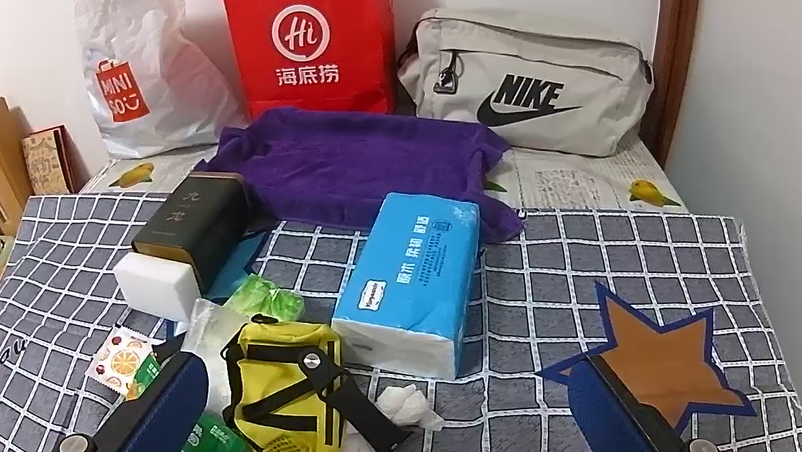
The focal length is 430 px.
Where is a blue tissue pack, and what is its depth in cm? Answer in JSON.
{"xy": [400, 307], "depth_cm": 29.1}
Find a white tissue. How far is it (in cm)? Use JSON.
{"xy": [404, 404], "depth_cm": 27.1}
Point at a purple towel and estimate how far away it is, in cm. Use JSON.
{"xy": [316, 167], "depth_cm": 54.1}
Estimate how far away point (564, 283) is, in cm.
37.0
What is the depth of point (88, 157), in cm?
82.3
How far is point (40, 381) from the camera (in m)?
0.295
